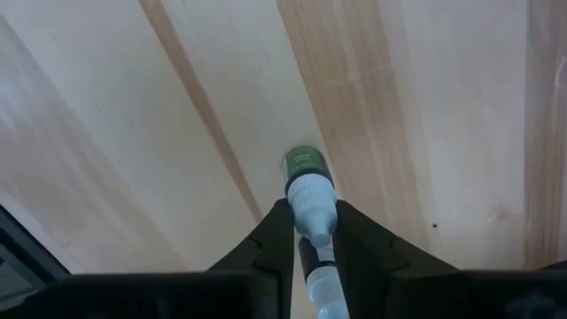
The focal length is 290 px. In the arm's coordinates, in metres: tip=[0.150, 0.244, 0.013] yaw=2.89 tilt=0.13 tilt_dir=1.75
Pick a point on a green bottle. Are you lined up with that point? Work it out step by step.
Green bottle: pixel (308, 188)
Spot straight below the gripper: (312, 209)
Gap right in the image ≈ -0.002 m
Gap up in the image ≈ 0.011 m
Image right, in the arm's axes = (cos(yaw), sin(yaw)) = (cos(2.89), sin(2.89)) = (-0.969, 0.249)
Image up, in the arm's axes = (-sin(yaw), cos(yaw)) = (-0.249, -0.969)
Move = gap right * image right + gap up * image up = -0.002 * (-0.969, 0.249) + 0.011 * (-0.249, -0.969) = (-0.001, -0.011) m
New position = tip + move = (0.150, 0.244) + (-0.001, -0.011) = (0.149, 0.233) m
Distance to move = sqrt((-0.001)^2 + (-0.011)^2) = 0.011 m
Lined up (within 0.02 m)? 0.011 < 0.02, so yes
